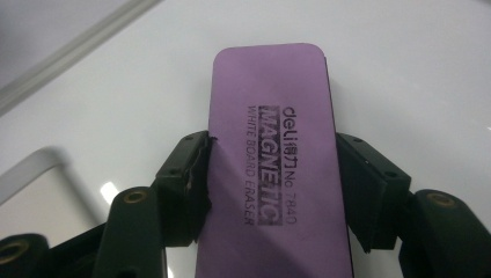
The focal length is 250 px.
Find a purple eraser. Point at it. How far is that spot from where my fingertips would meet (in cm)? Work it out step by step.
Where the fingertips would meet: pixel (265, 153), depth ~ 11.2 cm
Purple eraser: pixel (275, 233), depth ~ 7.6 cm
Ahead = object depth - fingertip depth = 7.6 - 11.2 = -3.6 cm
Right of the fingertips ~ 0.0 cm
Down from the fingertips ~ 2.2 cm
Straight-line distance = sqrt(ahead**2 + right**2 + down**2) = sqrt((-3.6)**2 + 0.0**2 + 2.2**2) = 4.2 cm
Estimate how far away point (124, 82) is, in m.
0.154
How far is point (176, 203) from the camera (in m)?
0.068
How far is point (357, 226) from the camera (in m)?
0.075
